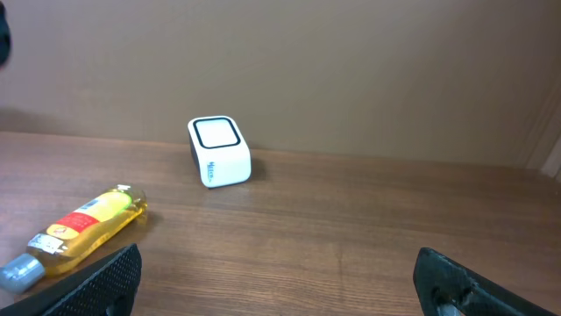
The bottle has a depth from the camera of 30 cm.
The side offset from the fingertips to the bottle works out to 23 cm to the left.
